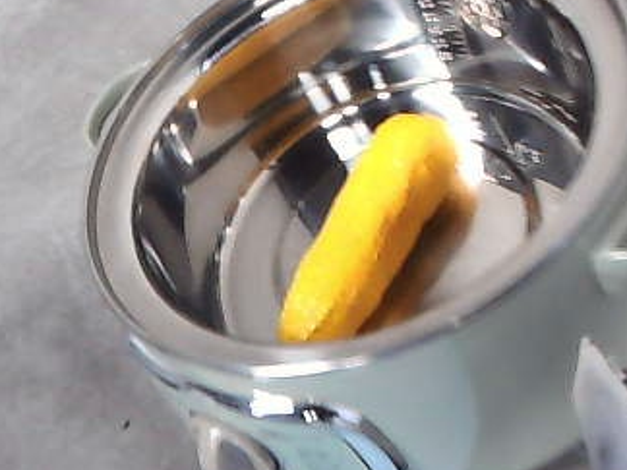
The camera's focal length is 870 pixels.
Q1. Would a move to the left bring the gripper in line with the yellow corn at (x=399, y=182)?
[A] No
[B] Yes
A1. [A] No

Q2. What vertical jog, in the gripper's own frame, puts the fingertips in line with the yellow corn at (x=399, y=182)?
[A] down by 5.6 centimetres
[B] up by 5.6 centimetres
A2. [A] down by 5.6 centimetres

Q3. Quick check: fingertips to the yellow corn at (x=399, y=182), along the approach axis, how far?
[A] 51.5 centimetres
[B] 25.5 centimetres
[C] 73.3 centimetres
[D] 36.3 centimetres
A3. [B] 25.5 centimetres

